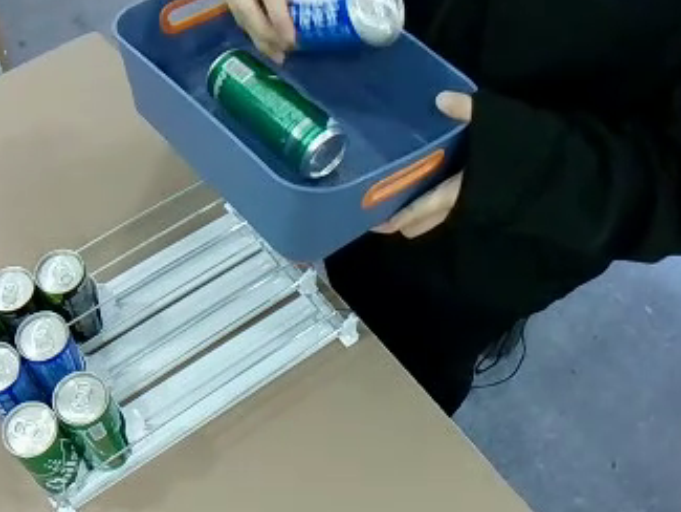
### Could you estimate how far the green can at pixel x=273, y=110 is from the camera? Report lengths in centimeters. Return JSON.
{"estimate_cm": 59.8}

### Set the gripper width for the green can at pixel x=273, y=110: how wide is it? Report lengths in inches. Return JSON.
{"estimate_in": 2.0}

